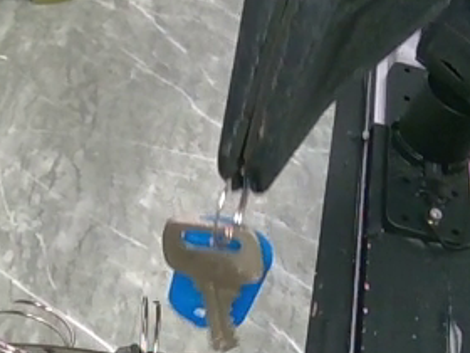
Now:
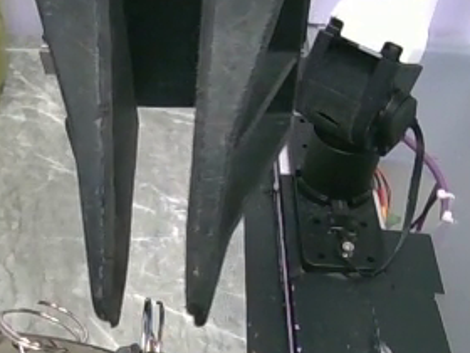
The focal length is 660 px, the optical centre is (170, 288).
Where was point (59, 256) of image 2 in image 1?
[130, 161]
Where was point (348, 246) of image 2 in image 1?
[436, 213]
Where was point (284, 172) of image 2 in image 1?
[378, 121]
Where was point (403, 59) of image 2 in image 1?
out of view
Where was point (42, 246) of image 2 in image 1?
[114, 147]
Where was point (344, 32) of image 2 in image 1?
out of view
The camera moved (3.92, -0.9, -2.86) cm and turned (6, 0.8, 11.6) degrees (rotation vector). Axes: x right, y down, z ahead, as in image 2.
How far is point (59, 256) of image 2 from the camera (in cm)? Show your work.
Same point in image 1: (130, 161)
Lens distortion: small
Without the rotation = (130, 161) rotated by (-6, -0.8, -11.6) degrees = (104, 242)
Disparity in x = 104 - 59 = 45 px
Pixels from centre = 104 - 170 = -66 px
Depth = (focal length * move right - pixels from centre * move ahead) / disparity = (660 * 3.92 - (-66) * (-2.86)) / 45 = (2587.2 - 188.76) / 45 = 2398.44 / 45 = 53.3 cm
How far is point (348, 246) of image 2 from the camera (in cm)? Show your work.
Same point in image 1: (436, 213)
Lens distortion: small
Without the rotation = (436, 213) rotated by (-6, -0.8, -11.6) degrees = (409, 232)
Disparity in x = 409 - 348 = 61 px
Pixels from centre = 409 - 170 = 239 px
Depth = (focal length * move right - pixels from centre * move ahead) / disparity = (660 * 3.92 - 239 * (-2.86)) / 61 = (2587.2 - (-683.54)) / 61 = 3270.74 / 61 = 53.6 cm
